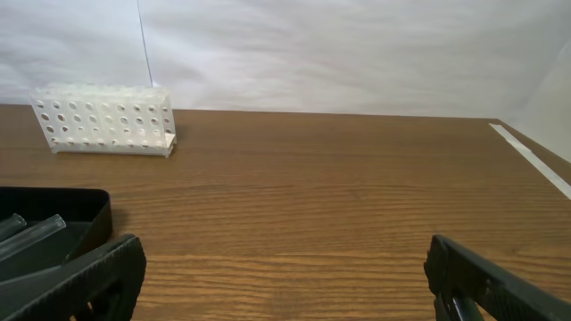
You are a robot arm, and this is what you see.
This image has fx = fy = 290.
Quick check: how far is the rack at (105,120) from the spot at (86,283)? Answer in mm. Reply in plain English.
The vector from the rack at (105,120) to the spot at (86,283) has a length of 423 mm.
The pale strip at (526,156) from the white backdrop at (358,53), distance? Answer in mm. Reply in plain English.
From the pale strip at (526,156) to the white backdrop at (358,53) it is 365 mm.
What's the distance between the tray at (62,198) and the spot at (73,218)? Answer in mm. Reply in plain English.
From the tray at (62,198) to the spot at (73,218) it is 27 mm.
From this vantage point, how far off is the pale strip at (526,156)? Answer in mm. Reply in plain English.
The camera is separated from the pale strip at (526,156) by 530 mm.
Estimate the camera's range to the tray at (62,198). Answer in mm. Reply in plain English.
From the lens, the tray at (62,198) is about 311 mm away.
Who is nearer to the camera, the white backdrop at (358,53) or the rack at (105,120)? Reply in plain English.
Comparing the white backdrop at (358,53) and the rack at (105,120), the smaller distance from the camera belongs to the rack.
